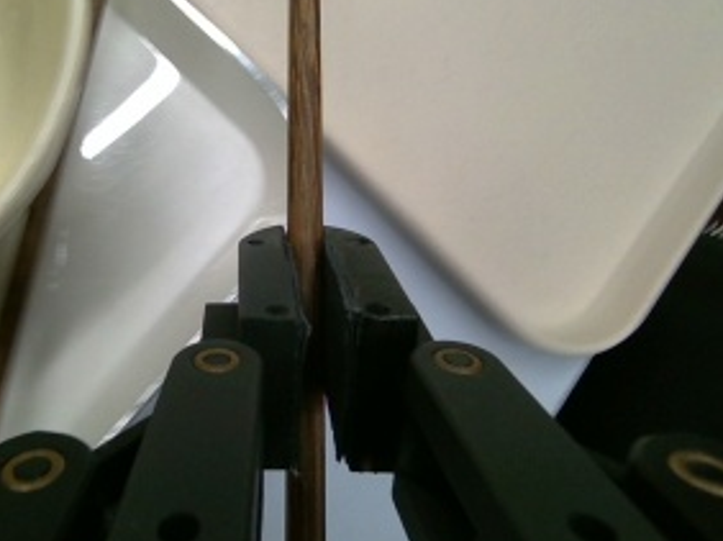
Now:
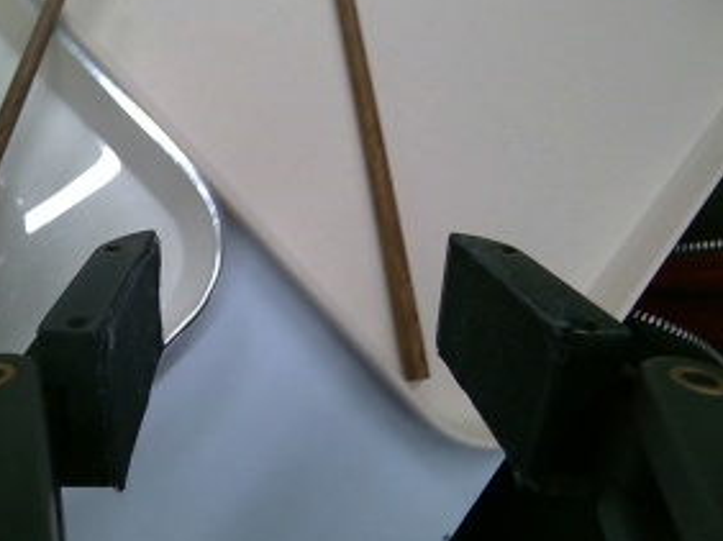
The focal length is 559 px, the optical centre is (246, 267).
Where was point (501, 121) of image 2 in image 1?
[573, 22]
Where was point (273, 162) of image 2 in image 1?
[346, 77]
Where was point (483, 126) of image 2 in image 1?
[555, 28]
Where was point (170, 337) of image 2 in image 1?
hidden
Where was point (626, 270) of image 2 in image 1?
[707, 171]
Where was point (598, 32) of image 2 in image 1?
out of view
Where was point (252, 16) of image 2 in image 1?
out of view
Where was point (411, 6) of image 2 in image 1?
out of view
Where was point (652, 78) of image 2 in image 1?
out of view
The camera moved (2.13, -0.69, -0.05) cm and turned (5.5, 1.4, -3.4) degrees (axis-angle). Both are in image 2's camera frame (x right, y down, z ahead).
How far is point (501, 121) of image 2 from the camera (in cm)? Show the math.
Same point in image 1: (573, 22)
Lens distortion: small
With the camera's turn undone = (573, 22) rotated by (-5.5, -1.4, 3.4) degrees = (556, 105)
Shift in x = 556 - 501 = 55 px
Pixels from centre = 556 - 246 = 310 px
Depth = (focal length × move right - pixels from centre × move ahead) / shift = (559 × 2.13 - 310 × (-0.05)) / 55 = (1190.67 - (-15.5)) / 55 = 1206.17 / 55 = 21.9 cm
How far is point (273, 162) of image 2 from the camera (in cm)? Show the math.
Same point in image 1: (346, 77)
Lens distortion: small
With the camera's turn undone = (346, 77) rotated by (-5.5, -1.4, 3.4) degrees = (339, 141)
Shift in x = 339 - 273 = 66 px
Pixels from centre = 339 - 246 = 93 px
Depth = (focal length × move right - pixels from centre × move ahead) / shift = (559 × 2.13 - 93 × (-0.05)) / 66 = (1190.67 - (-4.65)) / 66 = 1195.32 / 66 = 18.1 cm
